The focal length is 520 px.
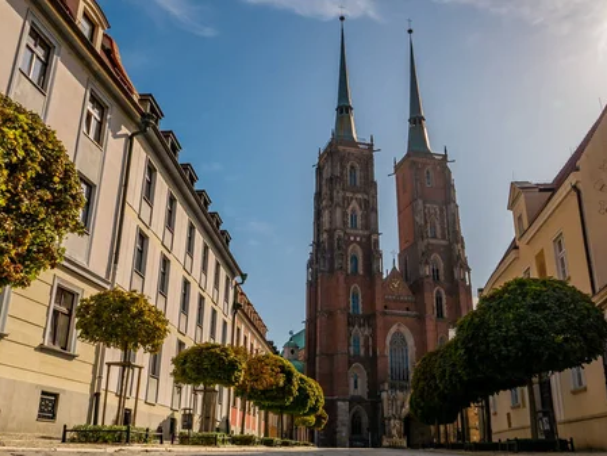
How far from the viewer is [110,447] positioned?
9.92 m

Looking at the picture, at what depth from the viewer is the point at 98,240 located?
15581 millimetres

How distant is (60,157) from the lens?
800 centimetres

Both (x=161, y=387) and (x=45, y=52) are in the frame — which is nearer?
(x=45, y=52)

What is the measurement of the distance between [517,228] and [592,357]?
1233cm

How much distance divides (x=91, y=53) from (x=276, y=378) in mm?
18706

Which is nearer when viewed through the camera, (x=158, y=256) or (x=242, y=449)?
(x=242, y=449)

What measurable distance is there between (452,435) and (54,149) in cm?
4865

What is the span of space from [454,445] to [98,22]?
81.7 ft

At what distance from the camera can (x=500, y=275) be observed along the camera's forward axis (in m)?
28.9

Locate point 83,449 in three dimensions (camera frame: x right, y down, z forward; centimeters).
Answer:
(-369, 371, 853)

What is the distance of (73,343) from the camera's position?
551 inches

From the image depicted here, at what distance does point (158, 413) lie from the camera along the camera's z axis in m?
20.3

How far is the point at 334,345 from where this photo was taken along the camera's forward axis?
7147 centimetres

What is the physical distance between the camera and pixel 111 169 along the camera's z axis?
16.5 meters

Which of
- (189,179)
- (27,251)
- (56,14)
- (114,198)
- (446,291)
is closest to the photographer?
(27,251)

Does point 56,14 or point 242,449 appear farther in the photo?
point 242,449

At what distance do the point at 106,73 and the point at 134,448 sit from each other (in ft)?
36.8

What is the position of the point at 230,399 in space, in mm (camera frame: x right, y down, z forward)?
(-4816, 11294, 34023)

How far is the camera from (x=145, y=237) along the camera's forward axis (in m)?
19.4

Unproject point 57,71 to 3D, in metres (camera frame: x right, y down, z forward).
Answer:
(-6.73, -4.29, 13.92)

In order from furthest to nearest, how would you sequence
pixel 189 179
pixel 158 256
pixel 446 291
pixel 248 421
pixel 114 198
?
1. pixel 446 291
2. pixel 248 421
3. pixel 189 179
4. pixel 158 256
5. pixel 114 198

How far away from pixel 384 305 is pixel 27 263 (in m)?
70.7
